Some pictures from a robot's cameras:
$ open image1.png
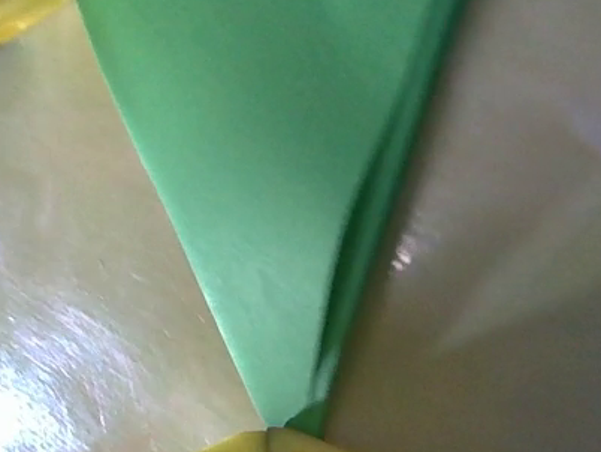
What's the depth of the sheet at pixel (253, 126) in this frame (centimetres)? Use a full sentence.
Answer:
The camera sees the sheet at pixel (253, 126) at a depth of 7.7 centimeters.
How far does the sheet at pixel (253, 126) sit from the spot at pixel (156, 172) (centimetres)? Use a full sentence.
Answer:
The segment joining the spot at pixel (156, 172) and the sheet at pixel (253, 126) has a length of 2.2 centimeters.
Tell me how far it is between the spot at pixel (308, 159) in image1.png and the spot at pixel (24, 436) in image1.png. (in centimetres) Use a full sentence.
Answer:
Measured in 3D, the distance from the spot at pixel (308, 159) in image1.png to the spot at pixel (24, 436) in image1.png is 12.7 centimeters.
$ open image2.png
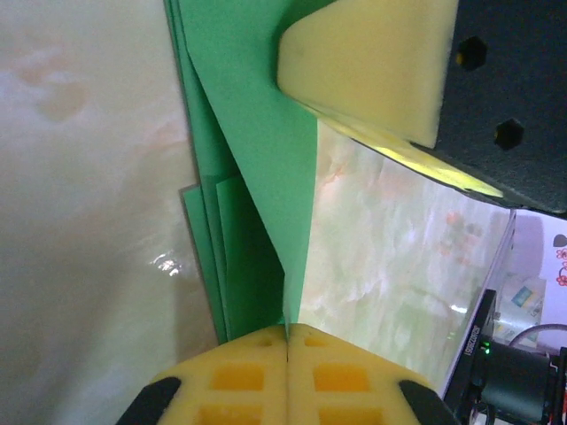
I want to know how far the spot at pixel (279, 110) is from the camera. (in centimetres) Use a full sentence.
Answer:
The distance between the camera and the spot at pixel (279, 110) comes out to 8.6 centimeters.
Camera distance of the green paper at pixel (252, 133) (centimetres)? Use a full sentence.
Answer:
In this image, the depth of the green paper at pixel (252, 133) is roughly 7.9 centimeters.
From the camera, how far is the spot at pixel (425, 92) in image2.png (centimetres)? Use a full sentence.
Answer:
The estimated depth of the spot at pixel (425, 92) in image2.png from the camera is 6.5 centimeters.
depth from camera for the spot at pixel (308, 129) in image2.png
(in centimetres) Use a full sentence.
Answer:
From where the picture was taken, the spot at pixel (308, 129) in image2.png is about 9.5 centimeters away.
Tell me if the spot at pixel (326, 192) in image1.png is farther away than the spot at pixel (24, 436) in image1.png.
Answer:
No
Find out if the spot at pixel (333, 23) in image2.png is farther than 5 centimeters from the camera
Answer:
Yes
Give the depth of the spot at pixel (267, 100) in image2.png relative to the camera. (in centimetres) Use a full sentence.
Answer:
In camera coordinates, the spot at pixel (267, 100) in image2.png has a depth of 8.3 centimeters.
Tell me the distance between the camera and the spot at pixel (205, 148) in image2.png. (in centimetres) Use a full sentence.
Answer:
The spot at pixel (205, 148) in image2.png has a depth from the camera of 7.2 centimeters.
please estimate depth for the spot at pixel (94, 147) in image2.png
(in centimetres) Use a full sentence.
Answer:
Looking through the camera, the spot at pixel (94, 147) in image2.png is about 5.6 centimeters away.
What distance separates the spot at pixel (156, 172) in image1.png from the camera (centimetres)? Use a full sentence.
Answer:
The camera is separated from the spot at pixel (156, 172) in image1.png by 9.1 centimeters.
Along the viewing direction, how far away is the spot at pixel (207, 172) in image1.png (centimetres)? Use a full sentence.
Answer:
The spot at pixel (207, 172) in image1.png appears at a camera distance of 8.5 centimeters.
